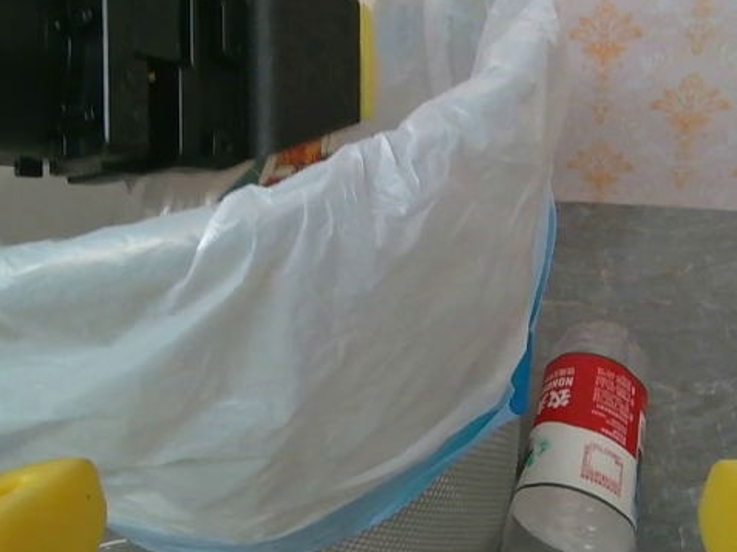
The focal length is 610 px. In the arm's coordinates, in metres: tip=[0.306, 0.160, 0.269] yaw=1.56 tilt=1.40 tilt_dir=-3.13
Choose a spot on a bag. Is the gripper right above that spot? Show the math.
Bag: at (286, 359)
Where the gripper would land: below the picture
Error right in the picture ≈ -0.027 m
Error up in the picture ≈ 0.043 m
Picture right, in the arm's axes = (cos(yaw), sin(yaw)) = (cos(1.56), sin(1.56)) = (0.011, 1.000)
Picture up, in the arm's axes = (-sin(yaw), cos(yaw)) = (-1.000, 0.011)
Move = error right × picture right + error up × picture up = -0.027 × (0.011, 1.000) + 0.043 × (-1.000, 0.011) = (-0.043, -0.027) m
Goal = tip + move = (0.306, 0.160) + (-0.043, -0.027) = (0.263, 0.133) m
Distance to move = √((-0.043)² + (-0.027)²) = 0.051 m
Lined up (within 0.02 m)? 0.051 ≥ 0.02, so no
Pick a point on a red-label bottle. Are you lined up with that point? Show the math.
Red-label bottle: at (587, 436)
Where the gripper would land: below the picture
Error right in the picture ≈ 0.065 m
Error up in the picture ≈ 0.146 m
Picture right, in the arm's axes = (cos(yaw), sin(yaw)) = (cos(1.56), sin(1.56)) = (0.011, 1.000)
Picture up, in the arm's axes = (-sin(yaw), cos(yaw)) = (-1.000, 0.011)
Move = error right × picture right + error up × picture up = 0.065 × (0.011, 1.000) + 0.146 × (-1.000, 0.011) = (-0.145, 0.067) m
Goal = tip + move = (0.306, 0.160) + (-0.145, 0.067) = (0.161, 0.227) m
Distance to move = √((-0.145)² + 0.067²) = 0.160 m
Lined up (within 0.02 m)? 0.160 ≥ 0.02, so no
